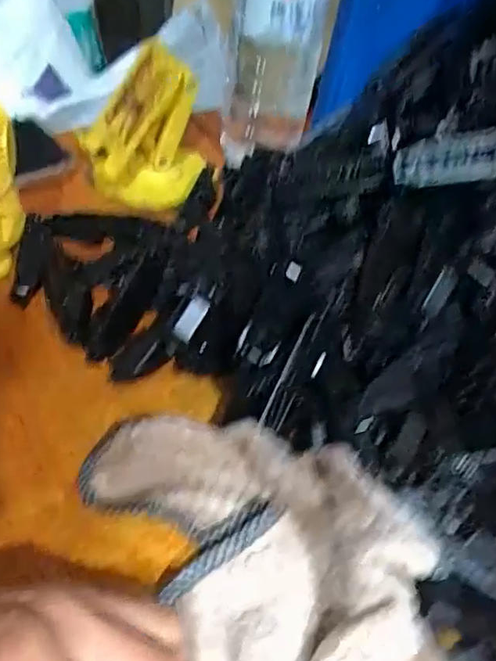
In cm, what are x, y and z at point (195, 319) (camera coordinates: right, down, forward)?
(-2.9, -0.5, 32.2)

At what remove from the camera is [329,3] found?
43.0 cm

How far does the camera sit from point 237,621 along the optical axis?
0.234 meters

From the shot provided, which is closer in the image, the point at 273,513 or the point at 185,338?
the point at 273,513

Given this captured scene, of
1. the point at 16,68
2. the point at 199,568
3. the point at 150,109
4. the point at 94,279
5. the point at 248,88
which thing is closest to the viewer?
the point at 199,568

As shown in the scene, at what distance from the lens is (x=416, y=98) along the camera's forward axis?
1.373 ft

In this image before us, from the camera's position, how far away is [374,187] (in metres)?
0.363

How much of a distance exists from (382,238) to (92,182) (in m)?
0.221

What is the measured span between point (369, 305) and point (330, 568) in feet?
0.451

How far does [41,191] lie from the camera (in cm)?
43.2

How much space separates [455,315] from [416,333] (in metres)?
0.021

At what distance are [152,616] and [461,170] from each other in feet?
0.962

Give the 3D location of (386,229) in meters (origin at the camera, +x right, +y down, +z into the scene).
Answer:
(0.078, -0.056, 0.347)

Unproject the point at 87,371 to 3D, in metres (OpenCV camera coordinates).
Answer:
(-0.089, 0.023, 0.329)

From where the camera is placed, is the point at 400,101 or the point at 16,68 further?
the point at 16,68

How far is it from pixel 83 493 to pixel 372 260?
19.5cm

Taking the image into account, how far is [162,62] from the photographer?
42.3 centimetres

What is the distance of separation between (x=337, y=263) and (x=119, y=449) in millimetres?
157

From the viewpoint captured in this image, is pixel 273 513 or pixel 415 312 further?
pixel 415 312

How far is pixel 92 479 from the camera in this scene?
0.895ft

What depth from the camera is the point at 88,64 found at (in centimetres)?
99.6

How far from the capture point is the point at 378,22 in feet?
1.369

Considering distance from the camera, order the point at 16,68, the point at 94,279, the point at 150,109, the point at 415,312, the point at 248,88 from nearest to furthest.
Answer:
1. the point at 415,312
2. the point at 94,279
3. the point at 150,109
4. the point at 248,88
5. the point at 16,68
